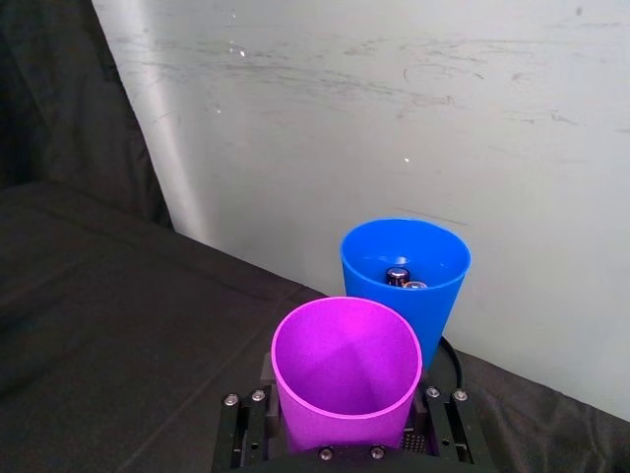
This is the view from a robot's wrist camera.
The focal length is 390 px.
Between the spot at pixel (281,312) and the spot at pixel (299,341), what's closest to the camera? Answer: the spot at pixel (299,341)
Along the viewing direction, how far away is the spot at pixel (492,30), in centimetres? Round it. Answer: 47cm
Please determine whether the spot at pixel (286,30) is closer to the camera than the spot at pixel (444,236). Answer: no
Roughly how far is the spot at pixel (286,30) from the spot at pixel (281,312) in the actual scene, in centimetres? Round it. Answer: 46cm
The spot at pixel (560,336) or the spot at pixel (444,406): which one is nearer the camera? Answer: the spot at pixel (444,406)
